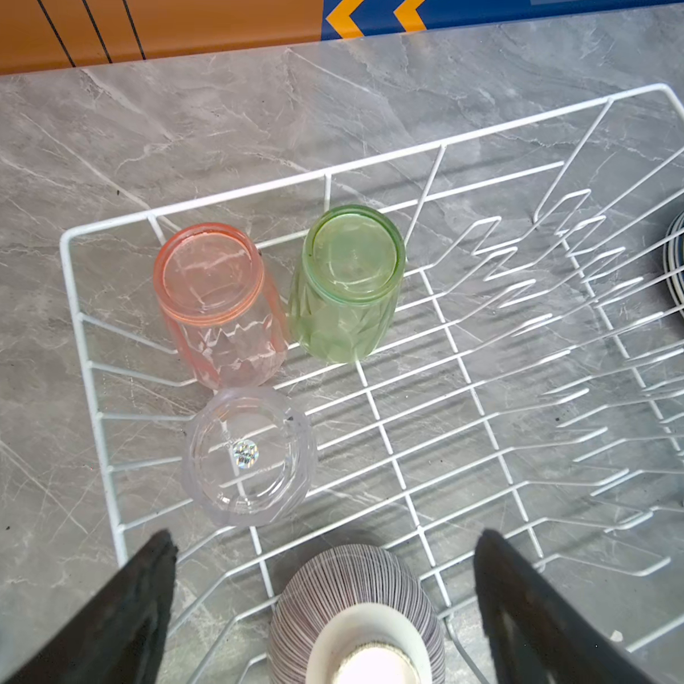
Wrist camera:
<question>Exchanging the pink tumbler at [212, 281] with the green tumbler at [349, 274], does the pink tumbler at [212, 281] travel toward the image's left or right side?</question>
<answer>right</answer>
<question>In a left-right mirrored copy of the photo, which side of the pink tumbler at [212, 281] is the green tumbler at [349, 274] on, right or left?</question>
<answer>left</answer>
